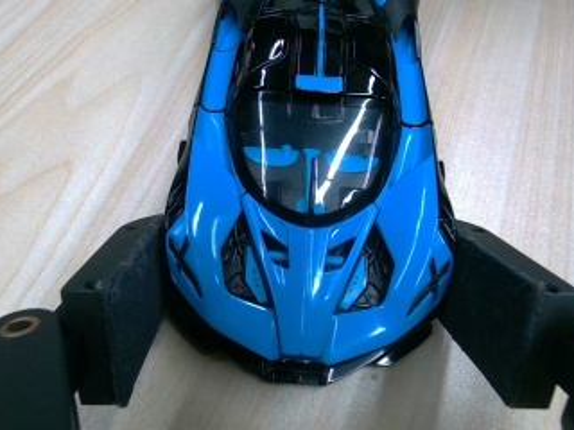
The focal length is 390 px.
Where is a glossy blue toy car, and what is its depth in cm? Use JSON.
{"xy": [309, 215], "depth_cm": 9.1}
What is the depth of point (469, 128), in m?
0.13
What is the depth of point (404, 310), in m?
0.09
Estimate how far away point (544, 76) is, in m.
0.14
